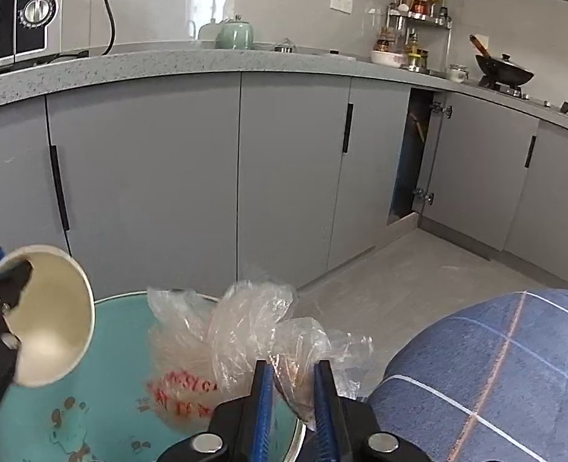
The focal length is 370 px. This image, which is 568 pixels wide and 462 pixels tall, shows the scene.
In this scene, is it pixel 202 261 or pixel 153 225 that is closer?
pixel 153 225

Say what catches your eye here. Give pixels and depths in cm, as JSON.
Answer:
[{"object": "crumpled bag", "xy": [237, 343], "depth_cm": 13.4}, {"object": "cabinets", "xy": [176, 174], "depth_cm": 71.8}, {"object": "checked cloth", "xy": [527, 367], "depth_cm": 22.6}]

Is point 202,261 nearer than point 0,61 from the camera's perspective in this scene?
No

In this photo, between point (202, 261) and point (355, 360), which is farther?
point (202, 261)

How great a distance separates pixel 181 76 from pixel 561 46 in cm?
208.4

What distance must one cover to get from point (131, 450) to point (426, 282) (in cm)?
135.2

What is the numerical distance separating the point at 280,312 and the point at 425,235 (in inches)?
72.40

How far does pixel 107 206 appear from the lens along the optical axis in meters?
0.63

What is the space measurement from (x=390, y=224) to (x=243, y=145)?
105.5 cm

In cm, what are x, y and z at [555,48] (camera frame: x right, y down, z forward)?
(150.3, -109.8, 150.9)

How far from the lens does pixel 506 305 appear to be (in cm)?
29.5

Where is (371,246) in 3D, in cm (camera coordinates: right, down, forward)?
(36.6, 6.0, 153.0)

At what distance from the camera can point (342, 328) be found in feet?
3.85

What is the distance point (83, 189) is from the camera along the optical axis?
579 mm

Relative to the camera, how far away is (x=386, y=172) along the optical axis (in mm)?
1371

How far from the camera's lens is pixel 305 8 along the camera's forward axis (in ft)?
4.96

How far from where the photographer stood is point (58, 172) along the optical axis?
1.733 ft

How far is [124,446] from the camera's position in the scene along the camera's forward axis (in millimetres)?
326
